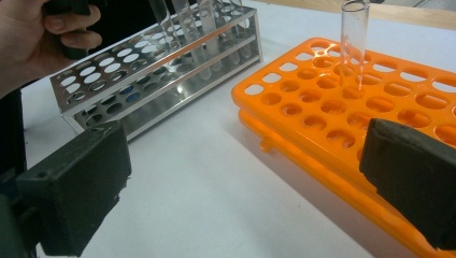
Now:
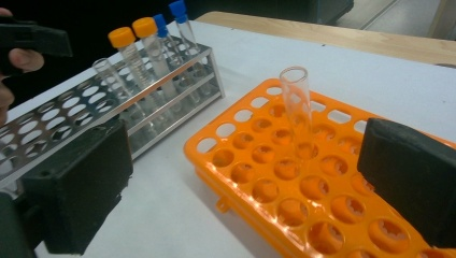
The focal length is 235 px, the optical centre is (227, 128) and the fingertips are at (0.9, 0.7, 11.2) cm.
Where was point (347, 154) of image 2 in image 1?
[394, 96]
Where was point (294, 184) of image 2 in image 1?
[341, 118]
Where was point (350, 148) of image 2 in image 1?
[396, 91]
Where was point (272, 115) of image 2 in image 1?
[317, 66]
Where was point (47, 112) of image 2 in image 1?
[85, 69]
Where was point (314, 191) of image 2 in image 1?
[361, 123]
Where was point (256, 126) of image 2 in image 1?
[301, 75]
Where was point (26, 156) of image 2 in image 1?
[67, 103]
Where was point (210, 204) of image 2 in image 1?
[252, 148]
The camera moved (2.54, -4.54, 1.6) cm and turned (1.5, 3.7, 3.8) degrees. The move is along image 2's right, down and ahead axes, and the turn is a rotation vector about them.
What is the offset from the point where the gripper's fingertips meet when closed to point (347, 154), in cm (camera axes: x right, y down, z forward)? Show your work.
Same point in image 1: (394, 96)
Lens distortion: small
With the camera's turn undone = (394, 96) rotated by (-1.5, -3.7, -3.8) degrees = (369, 93)
Parallax in y = 93 − 154 = -61 px
Pixels from centre = 93 − 128 = -35 px
Depth = (focal length × move down − pixels from centre × move ahead) ÷ parallax = (235 × (-4.54) − (-35) × 1.6) ÷ (-61) = (-1066.9 − (-56)) ÷ (-61) = -1010.9 ÷ (-61) = 16.6 cm
Right of the camera = (x − centre x) × depth ÷ focal length = (347 − 227) × 16.6 ÷ 235 = 8.5 cm
Down from the camera = (y − centre y) × depth ÷ focal length = (154 − 128) × 16.6 ÷ 235 = 1.8 cm
Offset = (right, down, depth) − fingertips = (8.5, 1.8, 16.6) − (0.9, 0.7, 11.2) = (7.6, 1.1, 5.4) cm
Between the fingers? no
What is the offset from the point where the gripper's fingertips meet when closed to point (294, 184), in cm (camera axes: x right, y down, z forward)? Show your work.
Same point in image 1: (341, 118)
Lens distortion: small
With the camera's turn undone = (341, 118) rotated by (-1.5, -3.7, -3.8) degrees = (322, 118)
Parallax in y = 118 − 184 = -66 px
Pixels from centre = 118 − 128 = -10 px
Depth = (focal length × move down − pixels from centre × move ahead) ÷ parallax = (235 × (-4.54) − (-10) × 1.6) ÷ (-66) = (-1066.9 − (-16)) ÷ (-66) = -1050.9 ÷ (-66) = 15.9 cm
Right of the camera = (x − centre x) × depth ÷ focal length = (294 − 227) × 15.9 ÷ 235 = 4.5 cm
Down from the camera = (y − centre y) × depth ÷ focal length = (184 − 128) × 15.9 ÷ 235 = 3.8 cm
Offset = (right, down, depth) − fingertips = (4.5, 3.8, 15.9) − (0.9, 0.7, 11.2) = (3.6, 3.1, 4.7) cm
Between the fingers? no
